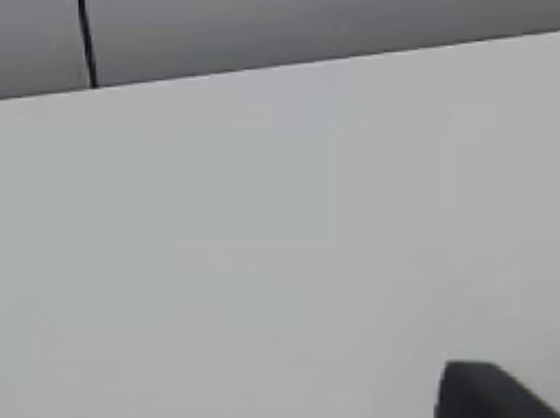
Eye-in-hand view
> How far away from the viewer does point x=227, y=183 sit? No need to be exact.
About 45 cm
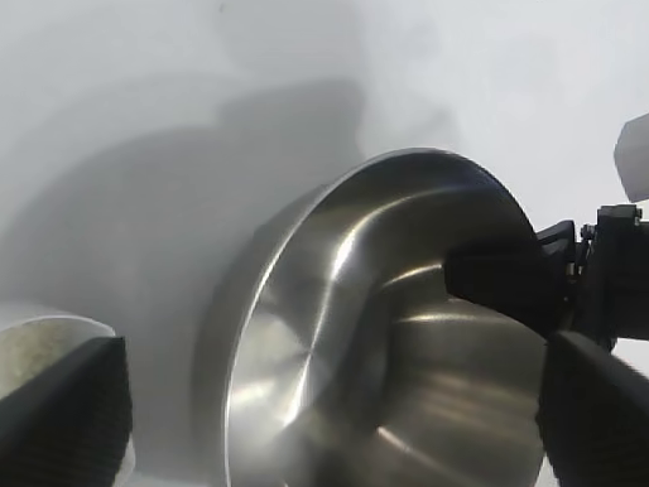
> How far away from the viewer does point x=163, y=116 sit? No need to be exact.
About 33 cm
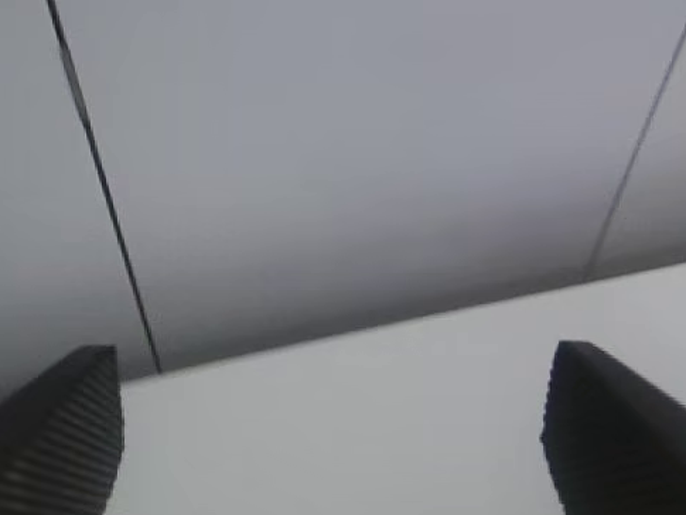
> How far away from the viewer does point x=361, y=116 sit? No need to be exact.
About 48 cm
